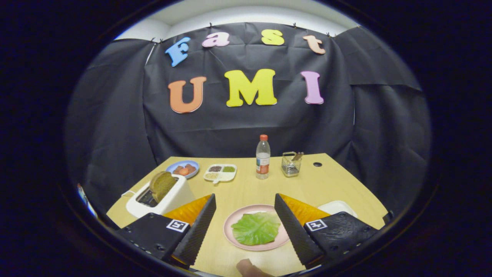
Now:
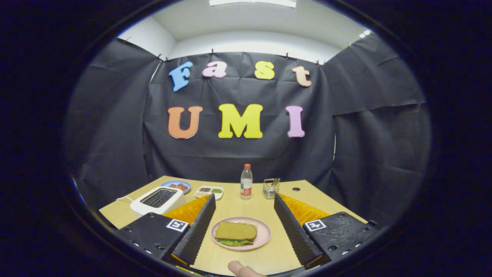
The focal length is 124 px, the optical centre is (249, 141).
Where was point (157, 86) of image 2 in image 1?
[153, 66]
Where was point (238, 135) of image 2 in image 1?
[249, 102]
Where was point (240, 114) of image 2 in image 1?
[250, 80]
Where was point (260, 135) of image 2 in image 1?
[274, 101]
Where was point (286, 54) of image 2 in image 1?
[294, 24]
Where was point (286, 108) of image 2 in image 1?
[302, 73]
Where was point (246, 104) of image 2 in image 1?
[256, 69]
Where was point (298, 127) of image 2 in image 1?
[316, 93]
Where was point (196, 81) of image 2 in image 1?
[197, 53]
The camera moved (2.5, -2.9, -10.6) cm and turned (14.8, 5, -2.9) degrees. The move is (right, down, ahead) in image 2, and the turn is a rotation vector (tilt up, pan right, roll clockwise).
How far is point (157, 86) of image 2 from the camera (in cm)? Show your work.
Same point in image 1: (153, 66)
Lens distortion: too large to triangulate
Estimated depth ~ 83.9 cm
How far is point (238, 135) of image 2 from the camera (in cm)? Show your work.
Same point in image 1: (249, 102)
Lens distortion: too large to triangulate
Estimated depth ~ 97.5 cm
